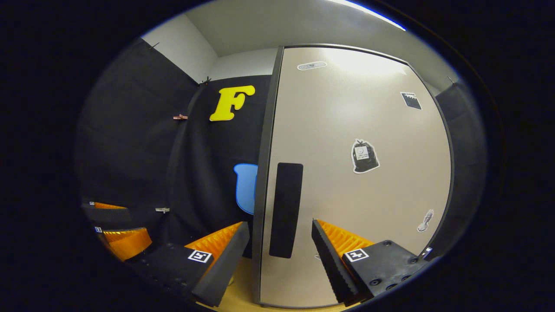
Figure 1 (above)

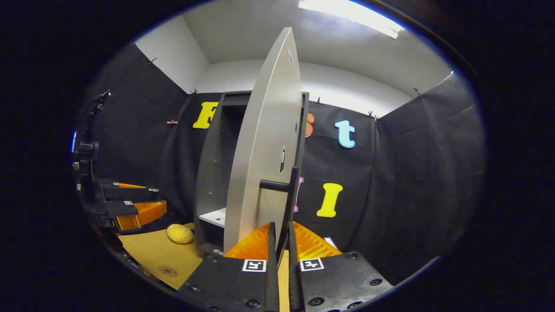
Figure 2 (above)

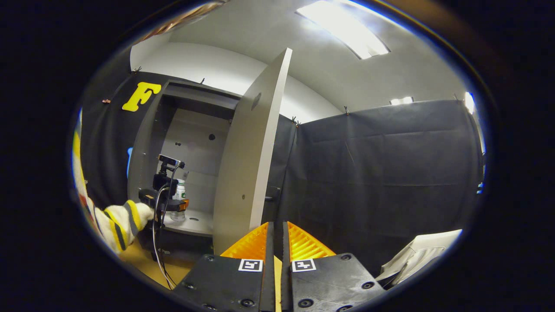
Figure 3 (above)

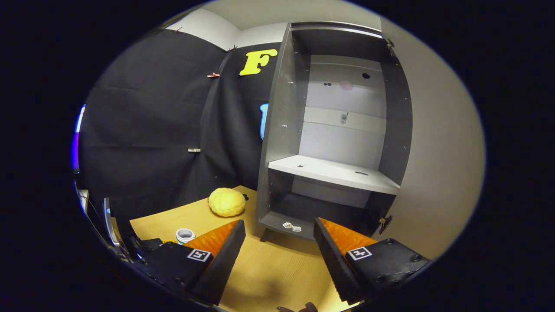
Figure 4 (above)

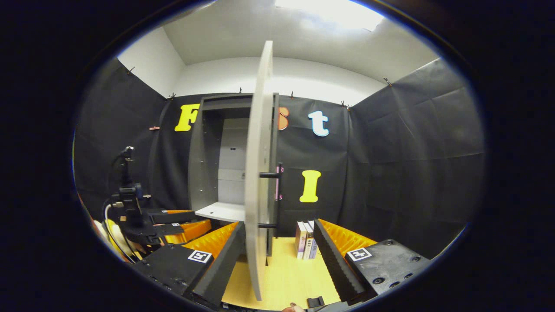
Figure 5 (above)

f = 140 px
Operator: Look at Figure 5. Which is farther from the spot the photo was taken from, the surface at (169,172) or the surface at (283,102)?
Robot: surface at (283,102)
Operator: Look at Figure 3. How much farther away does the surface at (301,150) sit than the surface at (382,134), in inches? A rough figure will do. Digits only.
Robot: 25
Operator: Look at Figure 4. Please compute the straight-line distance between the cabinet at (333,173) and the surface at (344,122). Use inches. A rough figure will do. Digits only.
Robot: 10
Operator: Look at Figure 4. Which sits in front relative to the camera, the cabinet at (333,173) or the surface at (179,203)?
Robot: cabinet at (333,173)
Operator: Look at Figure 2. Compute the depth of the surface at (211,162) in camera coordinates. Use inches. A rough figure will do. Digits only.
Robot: 22
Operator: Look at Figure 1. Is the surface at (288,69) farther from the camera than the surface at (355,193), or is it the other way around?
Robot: surface at (288,69)
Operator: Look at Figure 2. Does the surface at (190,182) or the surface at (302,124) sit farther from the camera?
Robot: surface at (190,182)
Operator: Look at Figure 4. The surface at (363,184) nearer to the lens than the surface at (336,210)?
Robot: yes
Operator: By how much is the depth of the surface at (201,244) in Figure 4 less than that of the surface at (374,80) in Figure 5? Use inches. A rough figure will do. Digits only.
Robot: 63
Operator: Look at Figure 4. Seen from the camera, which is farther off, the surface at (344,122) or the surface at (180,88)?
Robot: surface at (180,88)
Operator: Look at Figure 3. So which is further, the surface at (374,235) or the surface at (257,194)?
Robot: surface at (374,235)
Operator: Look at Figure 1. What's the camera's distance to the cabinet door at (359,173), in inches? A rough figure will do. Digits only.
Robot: 7
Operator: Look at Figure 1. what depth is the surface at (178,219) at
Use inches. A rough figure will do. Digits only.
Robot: 26
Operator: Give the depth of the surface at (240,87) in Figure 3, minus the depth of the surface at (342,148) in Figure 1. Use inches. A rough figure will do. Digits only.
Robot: 46
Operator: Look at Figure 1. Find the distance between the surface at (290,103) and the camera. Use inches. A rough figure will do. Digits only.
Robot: 9
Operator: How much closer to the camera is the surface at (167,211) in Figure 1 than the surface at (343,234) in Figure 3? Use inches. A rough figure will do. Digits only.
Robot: 7
